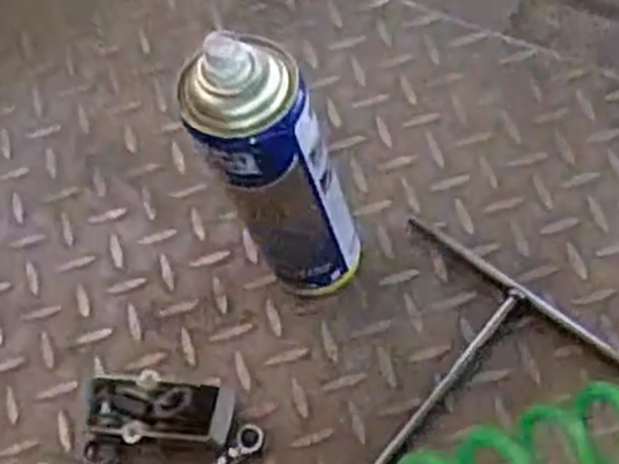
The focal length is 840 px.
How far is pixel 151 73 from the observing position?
0.724 metres

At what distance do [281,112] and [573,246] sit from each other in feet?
0.841

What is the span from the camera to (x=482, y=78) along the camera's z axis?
0.665 meters

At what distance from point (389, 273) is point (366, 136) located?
116 millimetres

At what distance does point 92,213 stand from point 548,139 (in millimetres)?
349

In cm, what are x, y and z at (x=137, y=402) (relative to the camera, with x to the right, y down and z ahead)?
(-11.0, 11.4, 58.5)

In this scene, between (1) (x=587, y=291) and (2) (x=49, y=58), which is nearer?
(1) (x=587, y=291)

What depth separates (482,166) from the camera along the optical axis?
631 millimetres

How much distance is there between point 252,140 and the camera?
1.469 ft

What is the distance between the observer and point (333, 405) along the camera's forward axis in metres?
0.571

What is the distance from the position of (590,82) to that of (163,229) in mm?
346

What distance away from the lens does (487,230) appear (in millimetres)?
604

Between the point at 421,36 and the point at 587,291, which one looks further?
the point at 421,36

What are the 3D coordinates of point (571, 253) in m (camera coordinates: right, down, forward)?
(0.188, 0.014, 0.584)

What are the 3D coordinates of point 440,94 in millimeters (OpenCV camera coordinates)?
(104, -108, 665)

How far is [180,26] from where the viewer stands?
2.504 feet

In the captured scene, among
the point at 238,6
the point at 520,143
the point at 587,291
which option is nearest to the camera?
the point at 587,291

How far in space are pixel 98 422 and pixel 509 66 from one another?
1.312 feet

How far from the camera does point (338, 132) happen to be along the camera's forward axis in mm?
663

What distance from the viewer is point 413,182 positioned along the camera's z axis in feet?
2.077

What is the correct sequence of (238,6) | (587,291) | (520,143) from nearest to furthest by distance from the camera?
1. (587,291)
2. (520,143)
3. (238,6)

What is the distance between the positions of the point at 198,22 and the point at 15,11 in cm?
16.4

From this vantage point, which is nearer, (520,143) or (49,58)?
(520,143)
